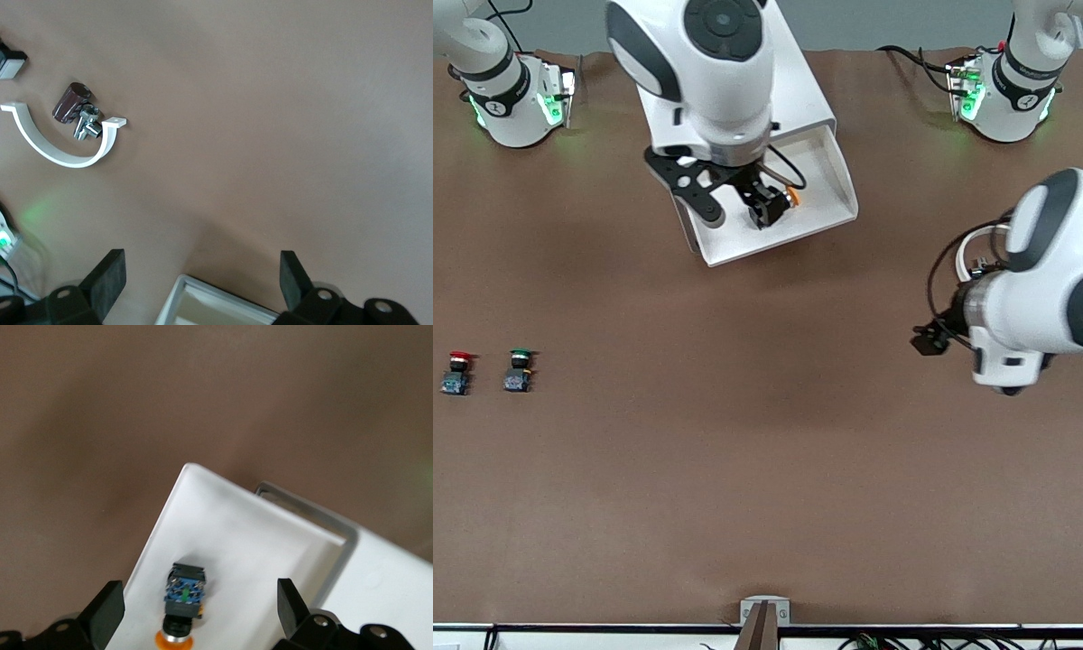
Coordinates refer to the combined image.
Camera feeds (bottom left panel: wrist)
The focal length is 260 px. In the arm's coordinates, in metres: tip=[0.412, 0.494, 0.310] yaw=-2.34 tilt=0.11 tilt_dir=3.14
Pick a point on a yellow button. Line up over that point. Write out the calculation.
Yellow button: pixel (183, 604)
Where the gripper would land: (198, 531)
Error right in the image ~ -0.017 m
Error up in the image ~ -0.068 m
Image right, in the arm's axes = (cos(yaw), sin(yaw)) = (cos(-2.34), sin(-2.34)) = (-0.696, -0.718)
Image up, in the arm's axes = (-sin(yaw), cos(yaw)) = (0.718, -0.696)
Move = error right * image right + error up * image up = -0.017 * (-0.696, -0.718) + (-0.068) * (0.718, -0.696) = (-0.037, 0.060) m
New position = tip + move = (0.412, 0.494) + (-0.037, 0.060) = (0.375, 0.554) m
Distance to move = sqrt((-0.037)**2 + 0.060**2) = 0.070 m
Lined up already (within 0.02 m)? 0.070 >= 0.02, so no
